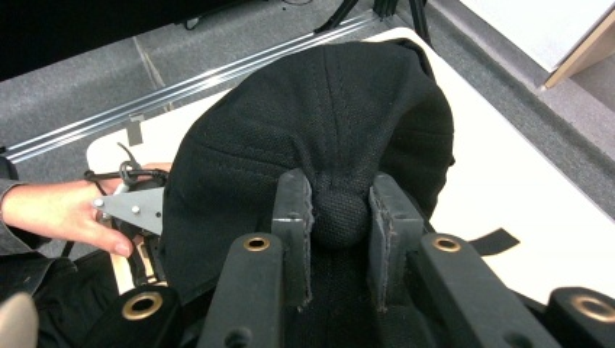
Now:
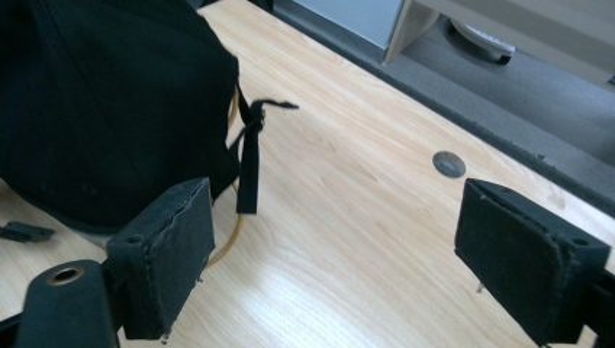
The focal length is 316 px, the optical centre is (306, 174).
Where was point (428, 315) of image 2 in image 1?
out of view
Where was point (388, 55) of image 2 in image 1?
[552, 79]
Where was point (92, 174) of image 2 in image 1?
moved
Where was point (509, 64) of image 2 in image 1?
out of view
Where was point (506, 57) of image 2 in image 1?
out of view
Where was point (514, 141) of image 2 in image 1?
out of view
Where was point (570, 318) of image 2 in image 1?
on the gripper
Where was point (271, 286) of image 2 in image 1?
out of view
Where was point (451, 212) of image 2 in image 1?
out of view
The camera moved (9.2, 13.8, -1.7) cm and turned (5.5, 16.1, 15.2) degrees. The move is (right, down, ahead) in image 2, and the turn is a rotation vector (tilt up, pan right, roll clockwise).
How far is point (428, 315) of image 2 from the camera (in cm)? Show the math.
Match in image 1: out of view, so can't triangulate
Estimated depth ≈ 33.4 cm
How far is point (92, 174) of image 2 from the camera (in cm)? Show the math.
Match in image 1: it moved, so can't triangulate
Estimated depth ≈ 16.4 cm
